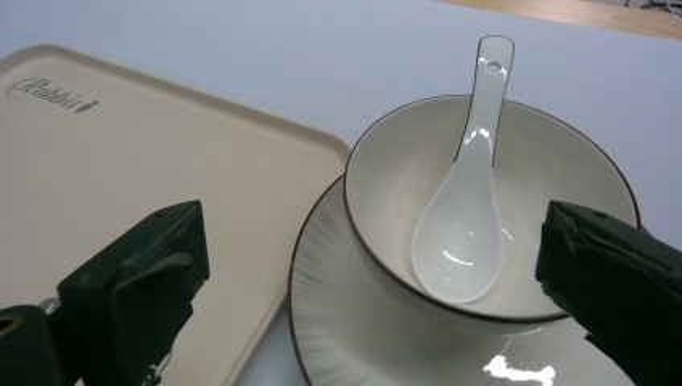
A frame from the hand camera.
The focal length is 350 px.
sensor-to-pixel (227,349) distance - 17.9 cm
sensor-to-pixel (172,245) distance - 7.4 cm
sensor-to-pixel (501,151) distance - 18.1 cm
sensor-to-pixel (555,161) distance - 16.7 cm
sensor-to-pixel (348,243) distance - 20.0 cm
sensor-to-pixel (197,312) distance - 19.1 cm
pixel (457,172) depth value - 18.0 cm
pixel (227,349) / pixel (555,161) distance - 18.8 cm
